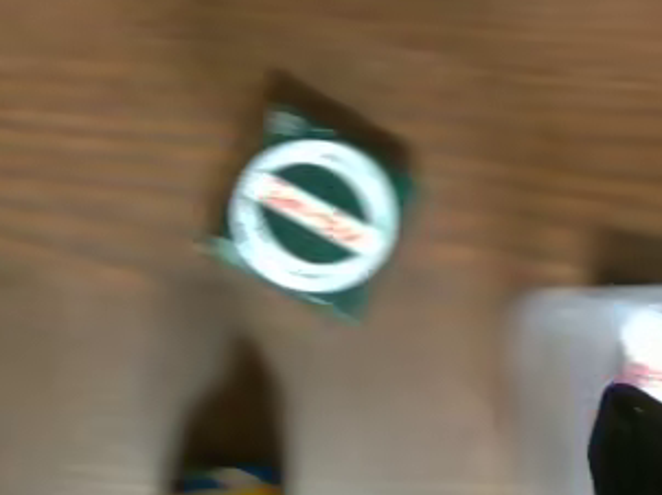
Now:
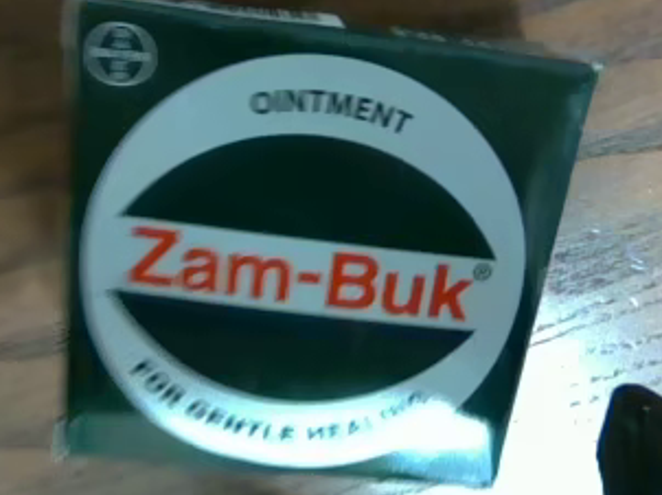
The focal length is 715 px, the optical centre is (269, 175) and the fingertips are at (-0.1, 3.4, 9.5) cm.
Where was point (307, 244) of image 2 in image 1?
[318, 202]
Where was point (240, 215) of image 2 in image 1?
[300, 185]
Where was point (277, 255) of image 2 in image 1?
[309, 203]
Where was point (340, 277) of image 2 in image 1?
[322, 216]
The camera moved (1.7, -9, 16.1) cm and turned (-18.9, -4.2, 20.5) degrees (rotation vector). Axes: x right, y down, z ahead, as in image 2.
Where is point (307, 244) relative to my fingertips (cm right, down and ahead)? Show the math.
Match in image 1: (318, 202)
Lens distortion: small
Without the rotation = (318, 202) rotated by (18.9, 4.2, -20.5) degrees = (337, -66)
Parallax in y = -66 - 244 = -310 px
Pixels from centre = -66 - 175 = -241 px
Depth = (focal length * move down - pixels from centre * move ahead) / parallax = (715 * (-9) - (-241) * 16.1) / (-310) = (-6435 - (-3880.1)) / (-310) = -2554.9 / (-310) = 8.2 cm
Right of the camera = (x - centre x) * depth / focal length = (307 - 269) * 8.2 / 715 = 0.4 cm
Down from the camera = (y - centre y) * depth / focal length = (244 - 175) * 8.2 / 715 = 0.8 cm
From the fingertips = (right, down, depth) - fingertips = (0.4, 0.8, 8.2) - (-0.1, 3.4, 9.5) = (0.5, -2.6, -1.3) cm
Between the fingers? no
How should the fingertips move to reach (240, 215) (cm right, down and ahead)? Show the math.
Match in image 1: (300, 185)
Lens distortion: small
Without the rotation = (300, 185) rotated by (18.9, 4.2, -20.5) degrees = (313, -76)
Parallax in y = -76 - 215 = -291 px
Pixels from centre = -76 - 175 = -251 px
Depth = (focal length * move down - pixels from centre * move ahead) / parallax = (715 * (-9) - (-251) * 16.1) / (-291) = (-6435 - (-4041.1)) / (-291) = -2393.9 / (-291) = 8.2 cm
Right of the camera = (x - centre x) * depth / focal length = (240 - 269) * 8.2 / 715 = -0.3 cm
Down from the camera = (y - centre y) * depth / focal length = (215 - 175) * 8.2 / 715 = 0.5 cm
From the fingertips = (right, down, depth) - fingertips = (-0.3, 0.5, 8.2) - (-0.1, 3.4, 9.5) = (-0.2, -2.9, -1.3) cm
Between the fingers? no
